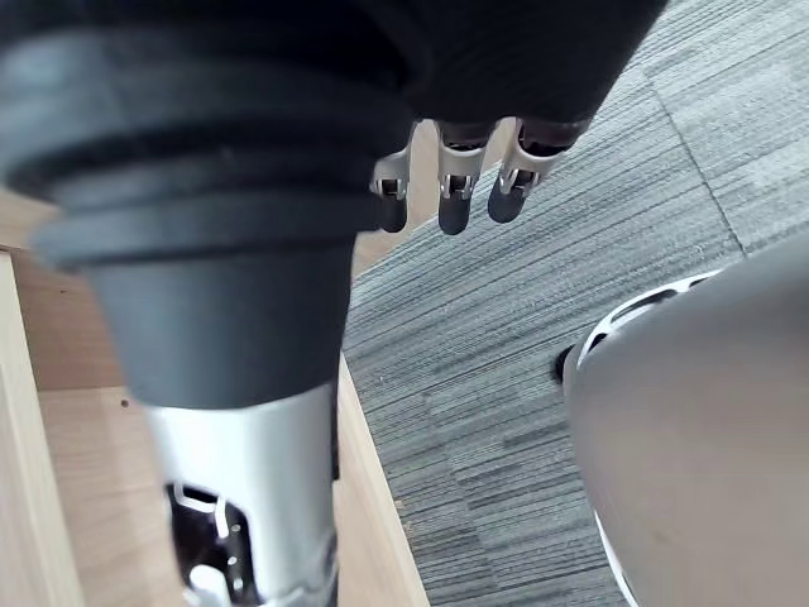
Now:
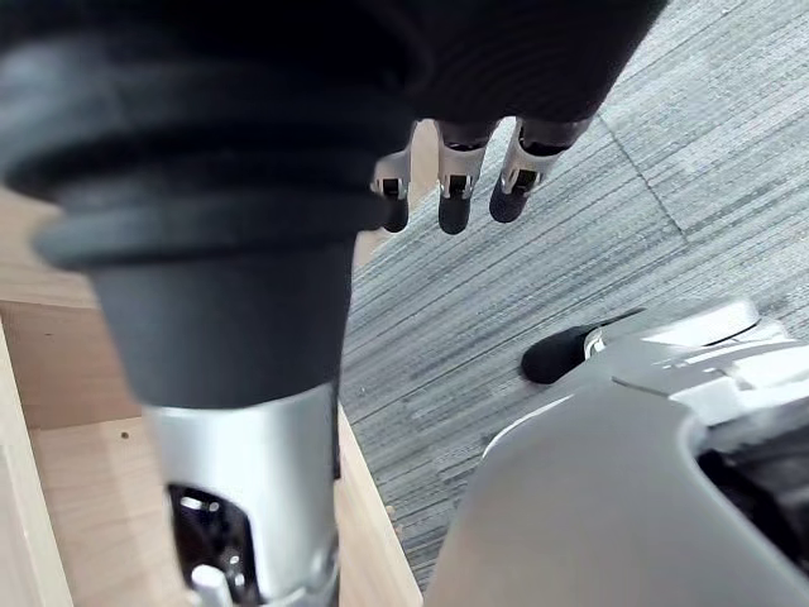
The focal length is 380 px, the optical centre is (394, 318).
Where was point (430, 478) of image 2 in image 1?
[444, 477]
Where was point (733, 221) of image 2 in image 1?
[796, 243]
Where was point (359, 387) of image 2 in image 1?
[377, 375]
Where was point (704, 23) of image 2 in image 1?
[792, 31]
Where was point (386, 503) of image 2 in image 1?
[395, 498]
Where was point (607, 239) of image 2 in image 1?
[662, 247]
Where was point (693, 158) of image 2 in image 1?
[763, 172]
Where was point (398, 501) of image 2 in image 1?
[409, 496]
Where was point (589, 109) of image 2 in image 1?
on the gripper
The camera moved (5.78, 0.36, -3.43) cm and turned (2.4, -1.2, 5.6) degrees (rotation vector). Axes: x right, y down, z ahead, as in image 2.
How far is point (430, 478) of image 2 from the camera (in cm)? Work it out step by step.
Match in image 1: (444, 477)
Lens distortion: small
Corrected for the turn = (444, 477) rotated by (-2.4, 1.2, -5.6) degrees = (470, 490)
Parallax in x = 470 - 430 = 40 px
Pixels from centre = 470 - 394 = 76 px
Depth = (focal length * move right - pixels from centre * move ahead) / parallax = (380 * 5.78 - 76 * (-3.43)) / 40 = (2196.4 - (-260.68)) / 40 = 2457.08 / 40 = 61.4 cm
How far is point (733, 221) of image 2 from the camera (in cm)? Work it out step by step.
Match in image 1: (796, 243)
Lens distortion: too large to triangulate
Estimated depth ≈ 48.4 cm
